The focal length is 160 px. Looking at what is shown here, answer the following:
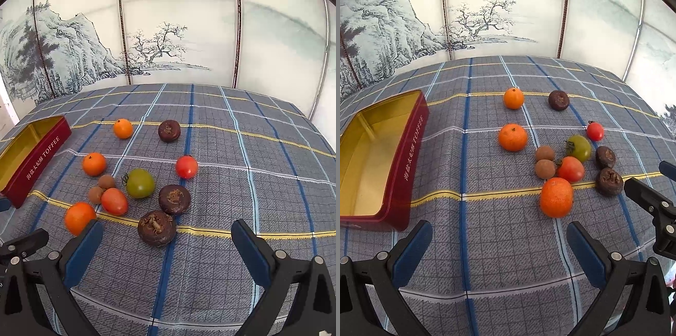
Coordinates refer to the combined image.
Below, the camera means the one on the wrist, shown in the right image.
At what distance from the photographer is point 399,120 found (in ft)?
0.836

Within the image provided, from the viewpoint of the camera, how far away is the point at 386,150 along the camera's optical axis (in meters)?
0.213

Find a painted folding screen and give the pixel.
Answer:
(472,28)

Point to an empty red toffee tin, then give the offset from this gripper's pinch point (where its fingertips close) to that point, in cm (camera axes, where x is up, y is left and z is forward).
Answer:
[369, 165], offset (4.8, 22.7, 6.5)

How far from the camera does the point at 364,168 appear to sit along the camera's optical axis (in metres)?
0.190

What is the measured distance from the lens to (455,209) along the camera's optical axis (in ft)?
0.523

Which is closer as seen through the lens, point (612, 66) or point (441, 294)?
point (441, 294)

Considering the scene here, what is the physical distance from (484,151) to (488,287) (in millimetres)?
168

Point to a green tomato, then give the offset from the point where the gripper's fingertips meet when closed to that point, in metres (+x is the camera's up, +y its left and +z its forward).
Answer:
(579,148), offset (0.067, -0.101, 0.061)

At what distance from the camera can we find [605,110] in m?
0.309

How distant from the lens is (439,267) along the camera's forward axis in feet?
0.373

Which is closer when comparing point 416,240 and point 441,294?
point 416,240

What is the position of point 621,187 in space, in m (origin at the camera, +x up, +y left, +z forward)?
(-0.024, -0.152, 0.170)

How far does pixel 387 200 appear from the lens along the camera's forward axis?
119mm

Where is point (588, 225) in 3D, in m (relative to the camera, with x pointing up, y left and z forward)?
(-0.067, -0.096, 0.162)

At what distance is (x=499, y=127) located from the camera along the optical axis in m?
0.245

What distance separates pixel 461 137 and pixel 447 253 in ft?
0.530

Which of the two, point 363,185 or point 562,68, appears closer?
point 363,185

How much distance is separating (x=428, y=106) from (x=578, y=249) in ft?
1.119

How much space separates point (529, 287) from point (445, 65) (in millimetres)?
618
